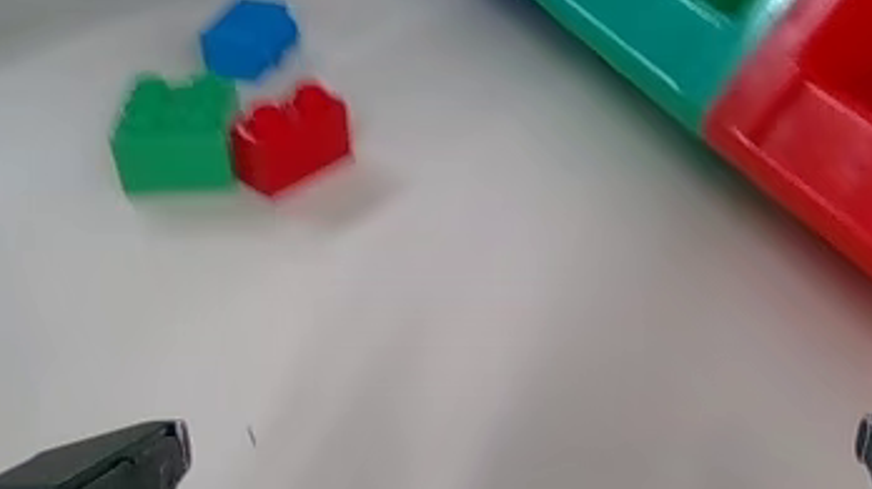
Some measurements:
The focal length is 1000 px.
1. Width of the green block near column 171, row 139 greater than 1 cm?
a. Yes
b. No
a
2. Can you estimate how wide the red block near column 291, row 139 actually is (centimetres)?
2.2 cm
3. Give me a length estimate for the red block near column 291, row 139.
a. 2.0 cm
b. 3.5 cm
b
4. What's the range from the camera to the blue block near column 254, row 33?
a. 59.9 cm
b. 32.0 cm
b
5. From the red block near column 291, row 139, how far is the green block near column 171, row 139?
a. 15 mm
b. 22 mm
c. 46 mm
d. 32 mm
d
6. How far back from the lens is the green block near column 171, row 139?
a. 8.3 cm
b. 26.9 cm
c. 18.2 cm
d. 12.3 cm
b
